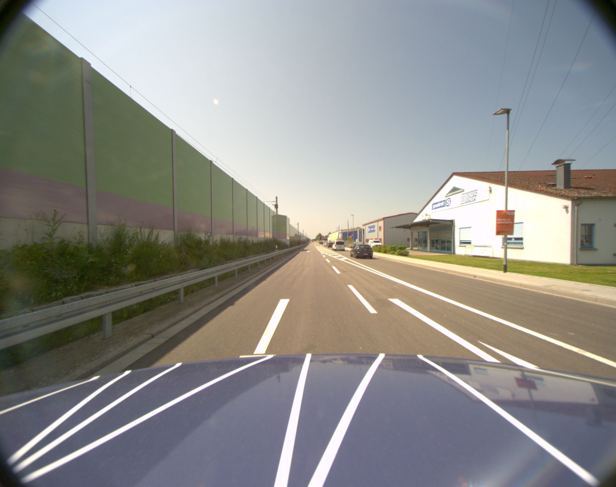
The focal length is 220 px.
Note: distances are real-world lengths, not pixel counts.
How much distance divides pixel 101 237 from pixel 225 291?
393 cm

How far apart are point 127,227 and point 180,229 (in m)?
2.94

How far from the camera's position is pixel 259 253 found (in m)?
20.4

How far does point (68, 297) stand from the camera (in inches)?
180

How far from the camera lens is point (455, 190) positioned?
25.4 meters

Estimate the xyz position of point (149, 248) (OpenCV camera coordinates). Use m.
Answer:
(-5.97, 0.09, 8.09)

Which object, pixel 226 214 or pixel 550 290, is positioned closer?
pixel 550 290

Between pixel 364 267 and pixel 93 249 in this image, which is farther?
pixel 364 267

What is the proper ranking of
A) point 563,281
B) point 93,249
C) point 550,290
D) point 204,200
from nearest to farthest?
1. point 93,249
2. point 550,290
3. point 563,281
4. point 204,200

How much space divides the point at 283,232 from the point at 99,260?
3594cm

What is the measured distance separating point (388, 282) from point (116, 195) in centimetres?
1025

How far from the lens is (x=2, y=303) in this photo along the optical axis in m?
3.68

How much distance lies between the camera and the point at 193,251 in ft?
33.9

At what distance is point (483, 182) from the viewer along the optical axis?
1912 centimetres

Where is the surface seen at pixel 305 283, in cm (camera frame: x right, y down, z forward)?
(-14, 155, 904)

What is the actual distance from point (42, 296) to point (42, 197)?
2.48 metres

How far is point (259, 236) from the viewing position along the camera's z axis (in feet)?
82.3

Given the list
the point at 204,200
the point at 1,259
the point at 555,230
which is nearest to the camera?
the point at 1,259

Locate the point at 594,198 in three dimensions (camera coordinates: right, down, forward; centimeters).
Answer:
(1648, -272, 1249)

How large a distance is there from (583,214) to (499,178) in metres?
8.10

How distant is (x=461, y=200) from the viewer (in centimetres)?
2204

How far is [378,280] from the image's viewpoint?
370 inches
